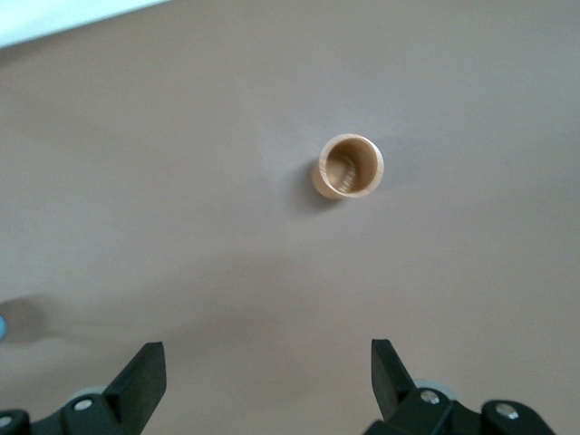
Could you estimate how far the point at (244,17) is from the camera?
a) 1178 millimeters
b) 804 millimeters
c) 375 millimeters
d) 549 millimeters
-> d)
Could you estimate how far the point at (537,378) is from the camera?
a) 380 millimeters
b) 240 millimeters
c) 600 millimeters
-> c)
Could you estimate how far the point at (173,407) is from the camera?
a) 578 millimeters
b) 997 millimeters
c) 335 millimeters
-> a)
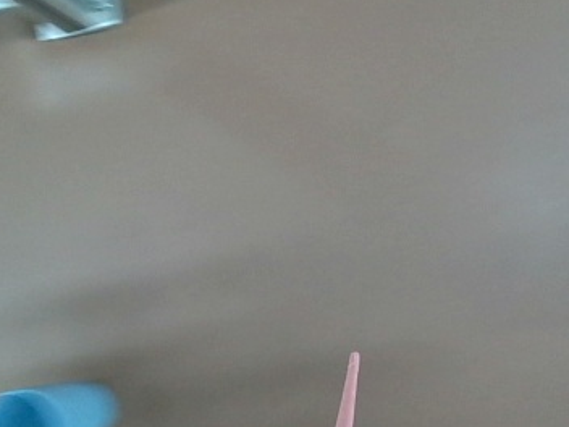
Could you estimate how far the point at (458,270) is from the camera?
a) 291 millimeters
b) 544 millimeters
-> b)
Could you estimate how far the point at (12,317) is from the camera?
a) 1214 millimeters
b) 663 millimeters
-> b)
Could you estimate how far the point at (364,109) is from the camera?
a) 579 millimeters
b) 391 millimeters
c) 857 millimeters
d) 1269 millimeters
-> a)
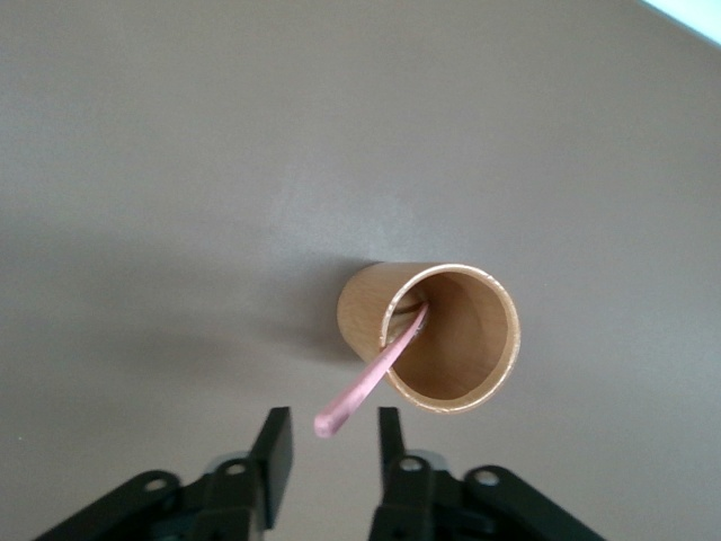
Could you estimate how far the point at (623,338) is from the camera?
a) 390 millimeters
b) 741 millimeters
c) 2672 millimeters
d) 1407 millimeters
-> a)
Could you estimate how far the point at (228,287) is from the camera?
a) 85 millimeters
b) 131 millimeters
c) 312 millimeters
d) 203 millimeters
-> c)
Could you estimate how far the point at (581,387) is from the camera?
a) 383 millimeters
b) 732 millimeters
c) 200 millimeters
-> a)
